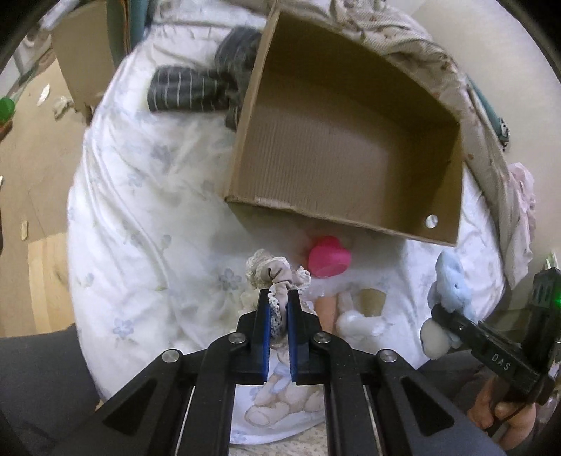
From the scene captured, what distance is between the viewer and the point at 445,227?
0.756ft

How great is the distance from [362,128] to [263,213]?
18.6 centimetres

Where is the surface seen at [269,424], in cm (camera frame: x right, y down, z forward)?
(-1.0, 21.1, 17.9)

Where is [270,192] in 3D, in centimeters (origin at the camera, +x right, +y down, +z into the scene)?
(-0.8, -5.0, 23.1)

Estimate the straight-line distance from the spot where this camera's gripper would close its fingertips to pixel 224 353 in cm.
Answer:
6.3

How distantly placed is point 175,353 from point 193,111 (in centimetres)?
27.0

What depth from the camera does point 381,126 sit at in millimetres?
266

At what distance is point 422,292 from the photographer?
0.29 metres

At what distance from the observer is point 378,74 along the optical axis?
0.17m

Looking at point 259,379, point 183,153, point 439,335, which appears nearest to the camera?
point 259,379

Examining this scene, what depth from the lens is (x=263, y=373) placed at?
0.07 meters

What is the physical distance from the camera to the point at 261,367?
67 mm

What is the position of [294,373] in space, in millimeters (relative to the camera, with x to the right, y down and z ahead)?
(6, 48, 67)

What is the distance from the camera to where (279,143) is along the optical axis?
0.23 m

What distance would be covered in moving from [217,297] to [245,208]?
9.5 cm

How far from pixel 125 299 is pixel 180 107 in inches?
9.01

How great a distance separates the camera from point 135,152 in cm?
19.6

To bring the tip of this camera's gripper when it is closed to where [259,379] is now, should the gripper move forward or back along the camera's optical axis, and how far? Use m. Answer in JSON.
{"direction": "back", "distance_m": 0.064}

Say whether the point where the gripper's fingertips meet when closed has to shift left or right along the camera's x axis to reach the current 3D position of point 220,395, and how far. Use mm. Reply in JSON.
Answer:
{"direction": "left", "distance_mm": 17}

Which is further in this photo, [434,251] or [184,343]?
[434,251]

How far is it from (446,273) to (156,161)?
0.32 meters

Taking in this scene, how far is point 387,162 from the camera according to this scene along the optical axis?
0.905ft

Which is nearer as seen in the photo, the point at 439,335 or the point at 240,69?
the point at 439,335

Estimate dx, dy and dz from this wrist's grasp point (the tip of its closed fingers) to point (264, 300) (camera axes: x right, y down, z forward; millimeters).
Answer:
(-7, -3, -21)

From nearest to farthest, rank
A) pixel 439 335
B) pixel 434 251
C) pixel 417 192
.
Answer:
1. pixel 439 335
2. pixel 417 192
3. pixel 434 251

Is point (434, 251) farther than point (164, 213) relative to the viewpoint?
Yes

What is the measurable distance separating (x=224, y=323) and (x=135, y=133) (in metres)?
0.24
